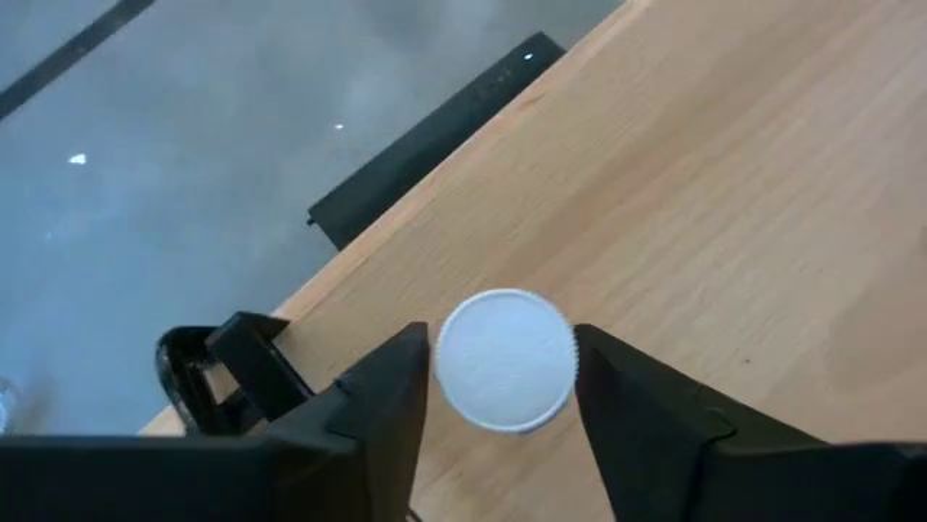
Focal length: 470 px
What gripper opening do I need for the white cap at [507, 360]? Use centimetres.

Roughly 2.5 centimeters

